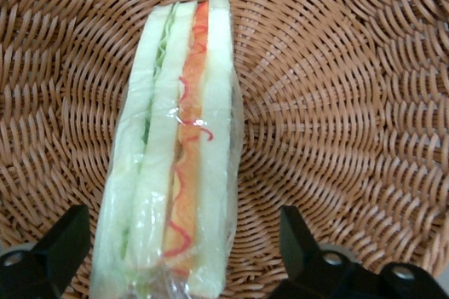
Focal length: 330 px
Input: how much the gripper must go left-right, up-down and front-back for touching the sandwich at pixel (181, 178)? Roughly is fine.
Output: 0mm left / 29mm up / 29mm back
